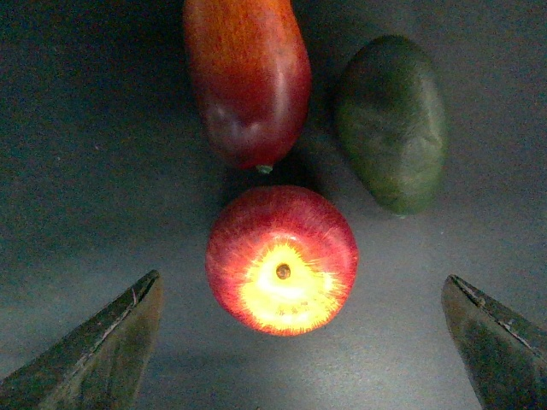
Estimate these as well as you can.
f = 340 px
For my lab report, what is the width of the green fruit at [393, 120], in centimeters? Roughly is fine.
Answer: 5 cm.
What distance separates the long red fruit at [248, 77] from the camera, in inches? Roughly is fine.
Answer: 6 in.
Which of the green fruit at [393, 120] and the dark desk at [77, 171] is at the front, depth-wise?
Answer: The green fruit.
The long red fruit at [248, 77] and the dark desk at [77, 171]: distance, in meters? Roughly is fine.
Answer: 0.13 m.
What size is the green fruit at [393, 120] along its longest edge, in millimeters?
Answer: 94 mm.
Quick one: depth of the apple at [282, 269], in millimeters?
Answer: 151 mm.
